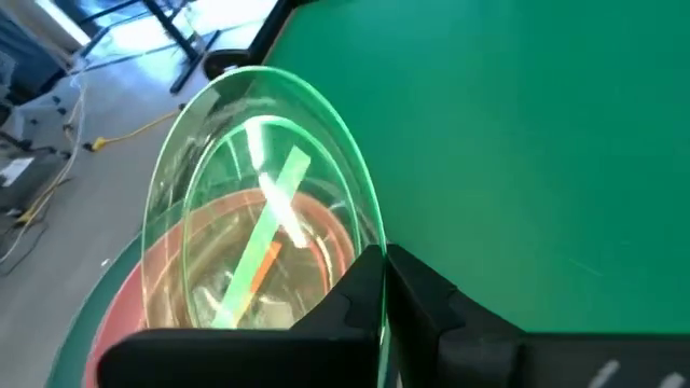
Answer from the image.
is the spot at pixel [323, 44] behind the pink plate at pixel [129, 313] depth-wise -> Yes
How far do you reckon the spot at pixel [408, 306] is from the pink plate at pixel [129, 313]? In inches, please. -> 10.1 inches
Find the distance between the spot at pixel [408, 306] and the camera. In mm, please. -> 75 millimetres
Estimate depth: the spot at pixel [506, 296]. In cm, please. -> 21.2 centimetres
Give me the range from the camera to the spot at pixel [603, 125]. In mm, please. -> 248 millimetres
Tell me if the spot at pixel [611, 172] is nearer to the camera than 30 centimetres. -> Yes
